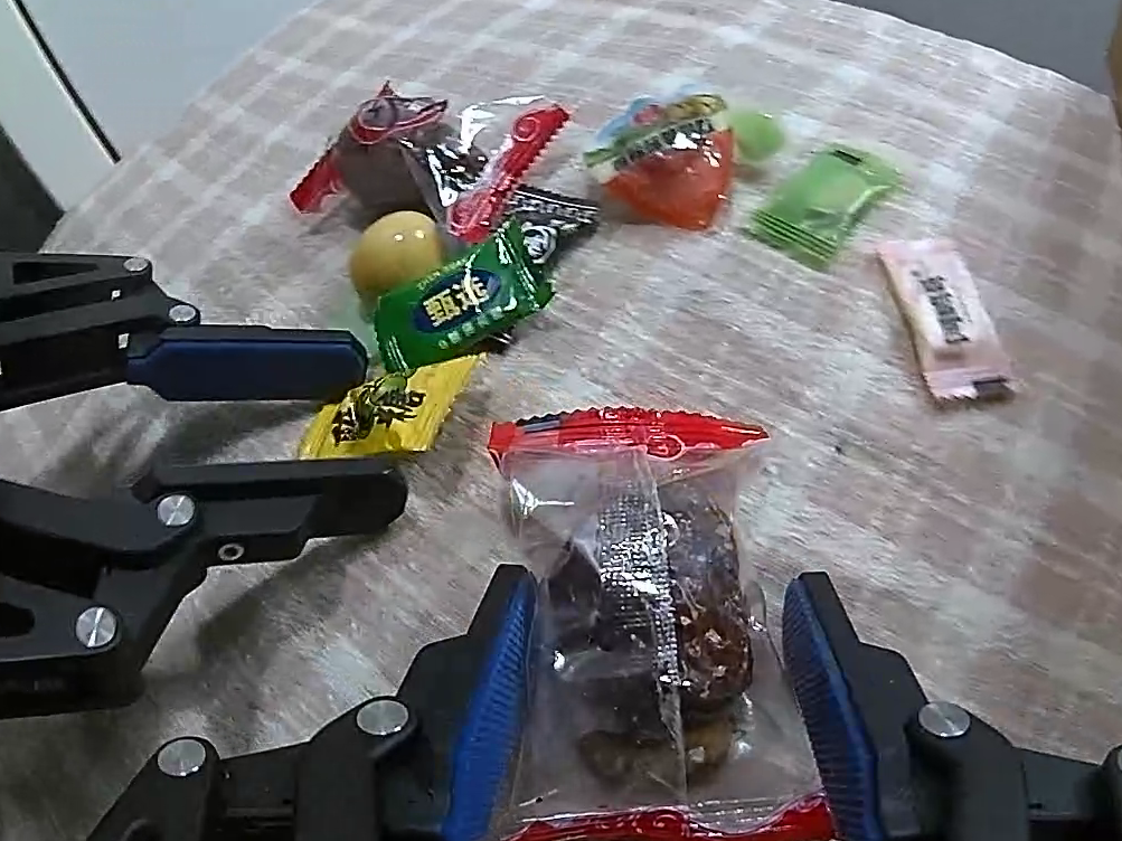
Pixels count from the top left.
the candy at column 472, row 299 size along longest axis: 4.2cm.
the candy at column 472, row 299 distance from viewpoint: 15.5cm.
